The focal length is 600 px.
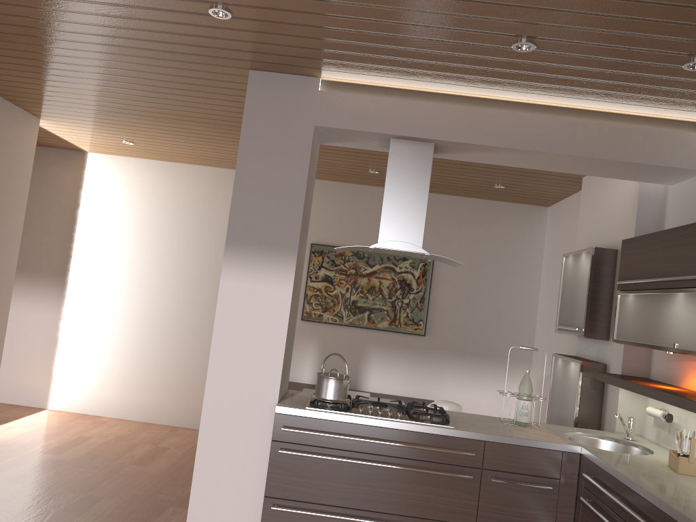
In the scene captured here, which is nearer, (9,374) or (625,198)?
(625,198)

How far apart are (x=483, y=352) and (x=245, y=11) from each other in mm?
4411

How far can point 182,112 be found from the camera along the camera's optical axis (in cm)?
439

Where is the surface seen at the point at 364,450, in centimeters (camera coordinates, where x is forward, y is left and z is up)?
(312, -9, -98)

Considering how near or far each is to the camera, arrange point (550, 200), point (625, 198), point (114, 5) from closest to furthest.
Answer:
point (114, 5)
point (625, 198)
point (550, 200)

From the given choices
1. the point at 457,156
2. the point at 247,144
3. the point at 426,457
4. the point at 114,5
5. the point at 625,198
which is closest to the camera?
the point at 114,5

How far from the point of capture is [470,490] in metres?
3.09

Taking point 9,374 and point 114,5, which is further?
point 9,374

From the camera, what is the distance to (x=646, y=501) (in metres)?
2.37

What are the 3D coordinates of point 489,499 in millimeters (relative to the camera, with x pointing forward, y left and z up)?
(3088, -723, -1220)

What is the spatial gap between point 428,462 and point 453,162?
2.55 metres

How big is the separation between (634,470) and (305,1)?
2.50 meters

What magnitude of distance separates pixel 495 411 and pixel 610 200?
2.72 metres

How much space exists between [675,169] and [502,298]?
2992 mm

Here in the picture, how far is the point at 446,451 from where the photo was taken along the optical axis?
3077 mm

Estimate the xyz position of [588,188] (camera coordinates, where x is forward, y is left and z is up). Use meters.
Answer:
(4.64, -1.86, 0.56)

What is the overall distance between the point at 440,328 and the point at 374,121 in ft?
10.8

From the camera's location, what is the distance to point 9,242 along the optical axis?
4.94 meters

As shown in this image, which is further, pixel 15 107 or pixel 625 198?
pixel 15 107

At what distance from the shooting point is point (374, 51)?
2.90m

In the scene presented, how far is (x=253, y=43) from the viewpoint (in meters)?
2.99

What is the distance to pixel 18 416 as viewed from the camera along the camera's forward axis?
5768 mm

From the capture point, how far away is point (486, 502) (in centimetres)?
309
